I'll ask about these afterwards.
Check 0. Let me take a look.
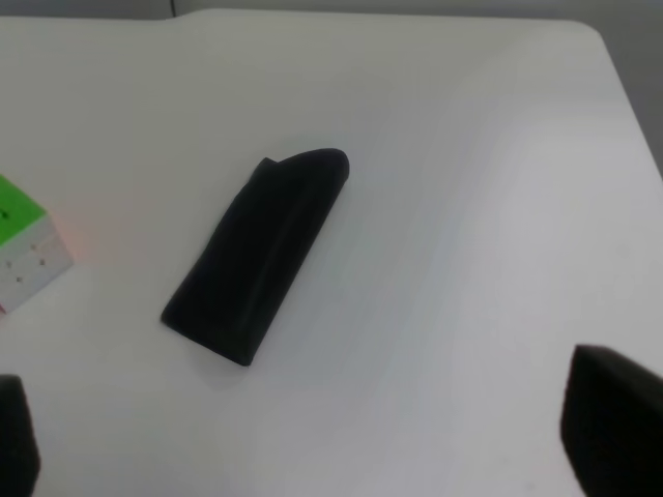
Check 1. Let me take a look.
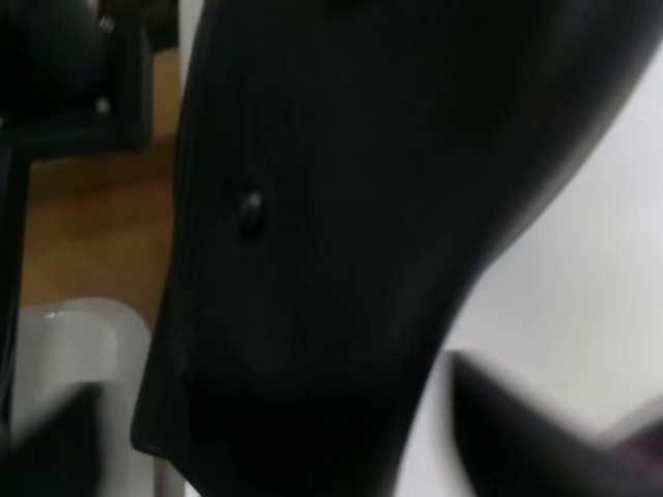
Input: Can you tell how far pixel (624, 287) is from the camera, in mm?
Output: 395 millimeters.
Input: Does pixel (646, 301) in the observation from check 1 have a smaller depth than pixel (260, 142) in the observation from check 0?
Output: Yes.
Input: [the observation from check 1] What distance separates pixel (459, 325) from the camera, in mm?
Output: 396 millimeters.
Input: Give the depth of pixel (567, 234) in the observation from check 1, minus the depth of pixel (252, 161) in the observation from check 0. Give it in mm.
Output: -82 millimeters.
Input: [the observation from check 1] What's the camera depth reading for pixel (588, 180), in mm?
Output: 426 millimeters.
